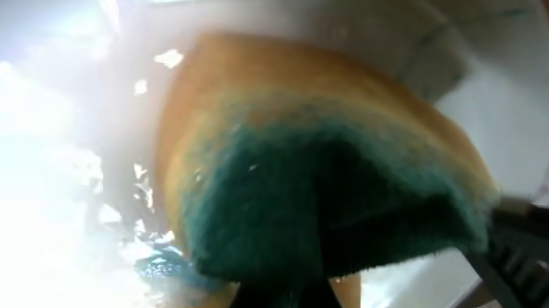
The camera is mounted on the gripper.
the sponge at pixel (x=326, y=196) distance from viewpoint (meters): 0.080
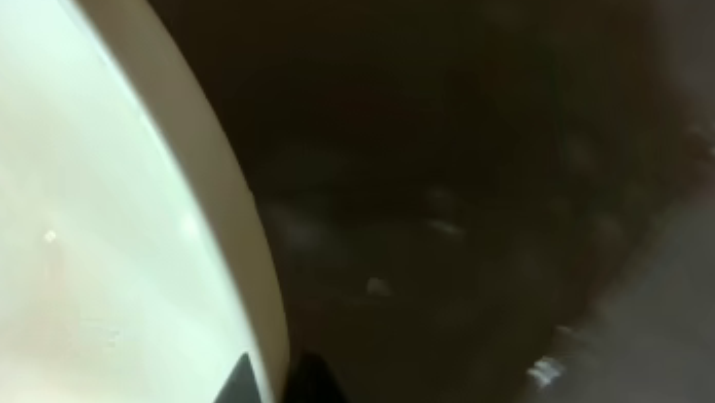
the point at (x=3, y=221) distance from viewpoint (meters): 0.113
